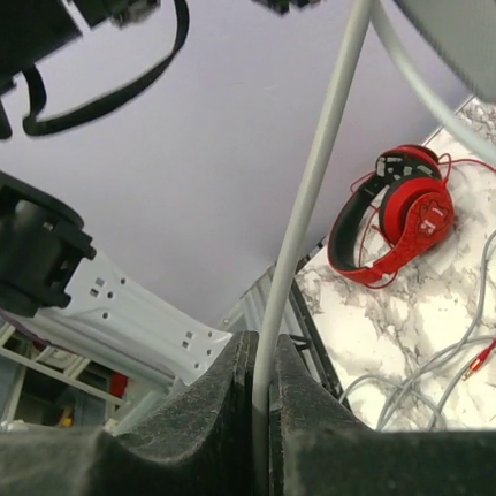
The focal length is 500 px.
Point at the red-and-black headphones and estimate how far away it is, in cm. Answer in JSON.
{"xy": [417, 213], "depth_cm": 55.9}
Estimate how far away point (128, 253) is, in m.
0.791
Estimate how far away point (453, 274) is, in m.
0.565
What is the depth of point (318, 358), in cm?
66.2
